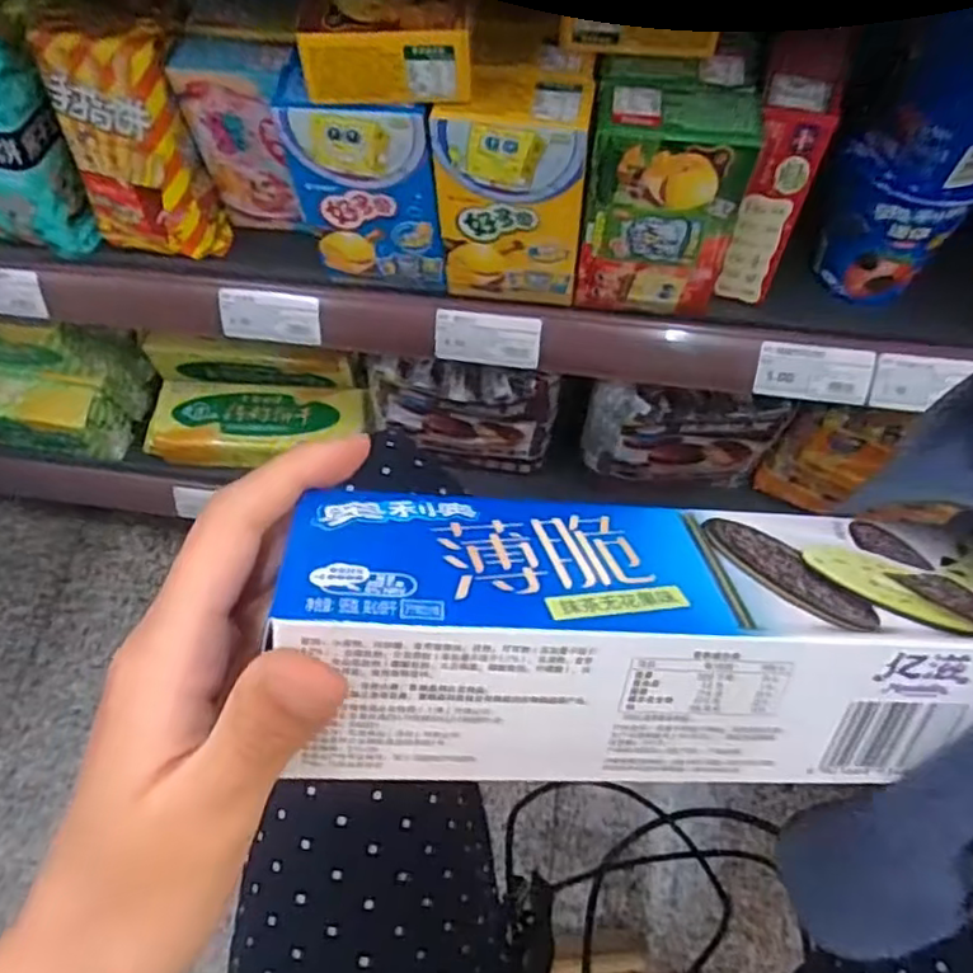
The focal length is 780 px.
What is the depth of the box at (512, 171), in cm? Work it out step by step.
Endpoints: (511, 66), (511, 301)
True size ≈ 15.1 cm
Size in the image = 301 - 66 = 235 px
Distance = focal length · true size / size in the image = 780 · 15.1 / 235 = 50.1 cm
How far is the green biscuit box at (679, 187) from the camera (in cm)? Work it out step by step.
Endpoints: (685, 61), (656, 314)
True size ≈ 16.2 cm
Size in the image = √((685 - 656)² + (314 - 61)²) = 255 px
Distance = focal length · true size / size in the image = 780 · 16.2 / 255 = 49.6 cm
